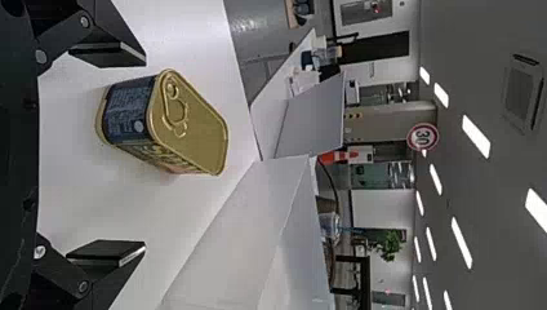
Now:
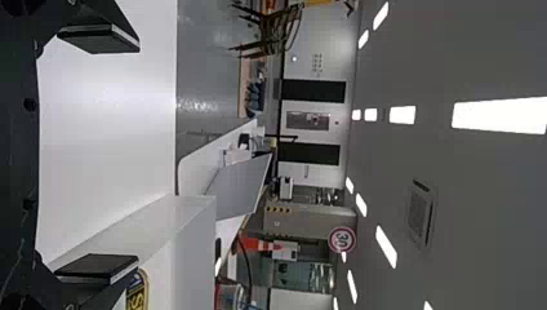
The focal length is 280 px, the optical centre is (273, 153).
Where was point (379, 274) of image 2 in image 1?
[469, 166]
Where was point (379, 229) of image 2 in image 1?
[466, 118]
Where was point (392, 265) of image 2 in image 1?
[485, 155]
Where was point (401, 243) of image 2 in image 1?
[496, 130]
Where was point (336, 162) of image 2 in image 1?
[405, 51]
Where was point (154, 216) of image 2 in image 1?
[251, 200]
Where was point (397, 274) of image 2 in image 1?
[492, 164]
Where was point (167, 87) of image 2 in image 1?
[221, 38]
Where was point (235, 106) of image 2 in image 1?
[284, 16]
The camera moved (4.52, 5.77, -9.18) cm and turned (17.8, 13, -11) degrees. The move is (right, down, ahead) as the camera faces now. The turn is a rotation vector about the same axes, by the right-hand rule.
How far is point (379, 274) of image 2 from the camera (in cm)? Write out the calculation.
In image 1: (469, 166)
Lens distortion: small
Corrected for the turn = (469, 166) rotated by (-17.8, -13, 11) degrees = (384, 281)
Shift in y = 281 − 274 = 7 px, too small to triangulate
Estimated depth ≈ 529.9 cm
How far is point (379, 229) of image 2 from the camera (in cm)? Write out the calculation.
In image 1: (466, 118)
Lens distortion: small
Corrected for the turn = (466, 118) rotated by (-17.8, -13, 11) degrees = (382, 233)
Shift in y = 233 − 229 = 4 px, too small to triangulate
Estimated depth ≈ 553.1 cm
